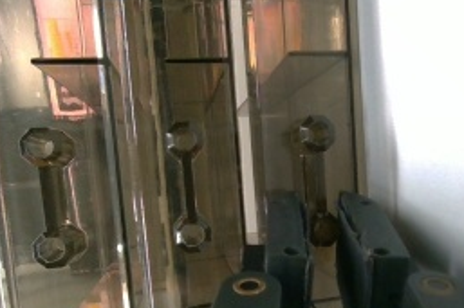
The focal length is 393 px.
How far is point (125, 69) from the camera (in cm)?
9.1
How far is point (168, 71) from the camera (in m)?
0.093
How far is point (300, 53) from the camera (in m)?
0.098
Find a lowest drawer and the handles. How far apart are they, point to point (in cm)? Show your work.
Lowest drawer: pixel (311, 178), depth ≈ 9.9 cm
Handles: pixel (51, 193), depth ≈ 8.6 cm
Gap across the image ≈ 5.8 cm
Depth gap = 9.9 - 8.6 = 1.3 cm
Distance = √(gap across the image² + depth gap²) = √(5.8² + 1.3²) = 5.9 cm
